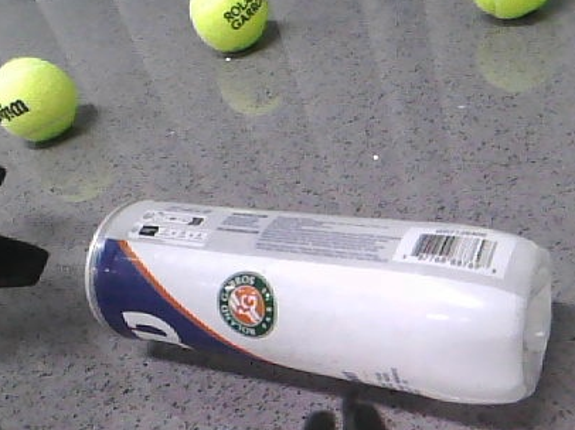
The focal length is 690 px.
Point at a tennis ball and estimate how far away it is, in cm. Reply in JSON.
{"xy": [31, 94], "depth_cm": 54.3}
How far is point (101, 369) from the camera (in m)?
0.362
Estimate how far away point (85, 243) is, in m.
0.456
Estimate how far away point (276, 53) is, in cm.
60.1
